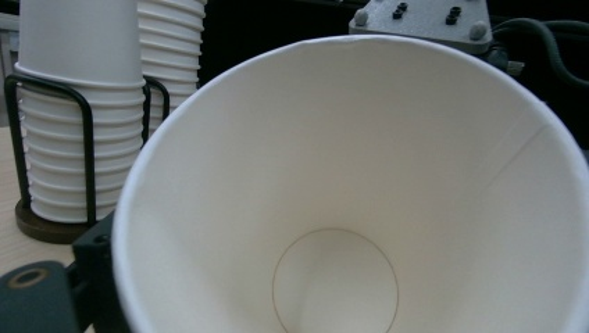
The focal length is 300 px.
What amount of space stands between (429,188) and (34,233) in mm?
299

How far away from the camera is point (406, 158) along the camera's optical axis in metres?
0.105

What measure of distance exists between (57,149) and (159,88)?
0.109 m

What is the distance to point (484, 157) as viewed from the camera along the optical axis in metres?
0.085

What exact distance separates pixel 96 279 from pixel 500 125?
0.104 m

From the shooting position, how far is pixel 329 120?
109mm

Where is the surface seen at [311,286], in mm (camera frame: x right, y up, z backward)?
(8, -54, -135)

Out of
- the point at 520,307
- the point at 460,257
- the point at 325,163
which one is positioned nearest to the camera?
the point at 520,307

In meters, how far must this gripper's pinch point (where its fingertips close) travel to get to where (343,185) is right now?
0.019

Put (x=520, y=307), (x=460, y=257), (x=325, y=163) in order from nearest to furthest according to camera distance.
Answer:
(x=520, y=307)
(x=460, y=257)
(x=325, y=163)

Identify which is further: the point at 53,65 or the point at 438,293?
the point at 53,65

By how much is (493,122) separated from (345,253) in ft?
0.274

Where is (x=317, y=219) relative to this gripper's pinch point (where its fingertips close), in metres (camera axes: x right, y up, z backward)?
(0.001, -0.017, -0.026)

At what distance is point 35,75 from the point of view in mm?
215

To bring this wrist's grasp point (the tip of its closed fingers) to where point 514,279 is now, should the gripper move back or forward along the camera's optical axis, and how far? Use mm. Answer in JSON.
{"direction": "back", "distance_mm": 45}

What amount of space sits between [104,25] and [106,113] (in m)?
0.064

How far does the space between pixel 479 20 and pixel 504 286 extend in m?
0.112

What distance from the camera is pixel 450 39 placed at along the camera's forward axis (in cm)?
12.0

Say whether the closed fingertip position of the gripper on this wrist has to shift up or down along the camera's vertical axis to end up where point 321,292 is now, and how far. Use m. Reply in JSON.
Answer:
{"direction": "down", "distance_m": 0.048}

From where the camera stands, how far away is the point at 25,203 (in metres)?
0.257

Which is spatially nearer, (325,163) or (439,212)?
(439,212)

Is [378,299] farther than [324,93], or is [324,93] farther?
[378,299]

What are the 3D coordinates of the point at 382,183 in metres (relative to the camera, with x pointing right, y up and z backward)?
(0.035, -0.007, -0.119)

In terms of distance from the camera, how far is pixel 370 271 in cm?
13.3

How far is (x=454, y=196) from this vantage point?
0.095m

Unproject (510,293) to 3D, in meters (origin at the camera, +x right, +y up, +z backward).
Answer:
(0.049, -0.029, -0.068)

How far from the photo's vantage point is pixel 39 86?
0.701 ft
